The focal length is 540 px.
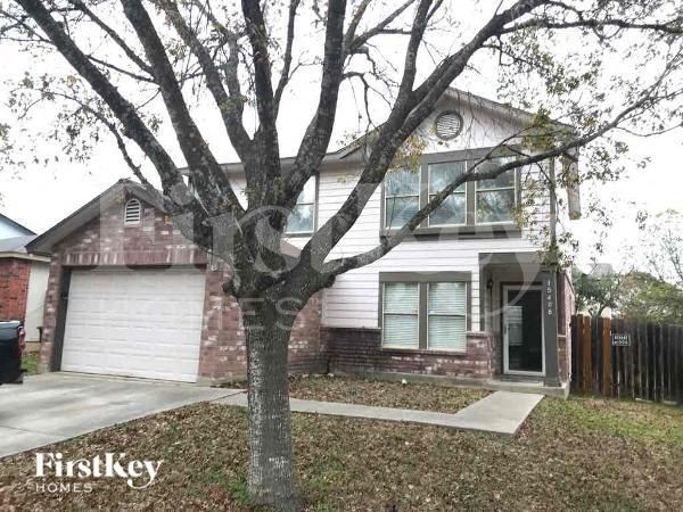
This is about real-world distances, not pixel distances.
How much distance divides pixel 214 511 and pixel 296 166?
302 centimetres

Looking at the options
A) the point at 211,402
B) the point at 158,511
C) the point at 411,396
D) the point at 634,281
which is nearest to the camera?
the point at 158,511

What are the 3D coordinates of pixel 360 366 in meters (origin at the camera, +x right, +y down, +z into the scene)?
(0.45, 2.66, 12.84)

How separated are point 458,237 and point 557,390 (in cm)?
381

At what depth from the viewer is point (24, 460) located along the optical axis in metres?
5.50

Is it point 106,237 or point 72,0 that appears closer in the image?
point 72,0

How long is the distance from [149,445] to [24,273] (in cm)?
1310

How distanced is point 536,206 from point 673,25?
302 centimetres

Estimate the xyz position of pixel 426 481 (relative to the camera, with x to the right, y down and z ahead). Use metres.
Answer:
(0.83, 2.21, 5.23)

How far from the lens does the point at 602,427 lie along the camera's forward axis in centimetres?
833

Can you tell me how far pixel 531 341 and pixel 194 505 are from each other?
10.3 meters

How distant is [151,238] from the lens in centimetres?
1114

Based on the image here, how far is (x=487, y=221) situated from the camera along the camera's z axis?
11859mm

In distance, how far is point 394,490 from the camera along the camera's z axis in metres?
5.00

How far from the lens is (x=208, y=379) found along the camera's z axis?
10.1 meters

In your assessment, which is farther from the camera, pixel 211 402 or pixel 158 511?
pixel 211 402

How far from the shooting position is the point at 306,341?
12.5m

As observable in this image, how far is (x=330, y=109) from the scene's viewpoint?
480 centimetres

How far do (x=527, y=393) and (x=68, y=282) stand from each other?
10.3 m

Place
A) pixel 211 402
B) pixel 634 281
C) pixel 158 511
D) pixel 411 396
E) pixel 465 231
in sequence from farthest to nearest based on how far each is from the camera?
pixel 634 281, pixel 465 231, pixel 411 396, pixel 211 402, pixel 158 511

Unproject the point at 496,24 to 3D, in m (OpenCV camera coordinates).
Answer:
(1.52, -2.26, 5.22)

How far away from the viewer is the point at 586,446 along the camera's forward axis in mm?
6957

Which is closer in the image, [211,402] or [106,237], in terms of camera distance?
[211,402]
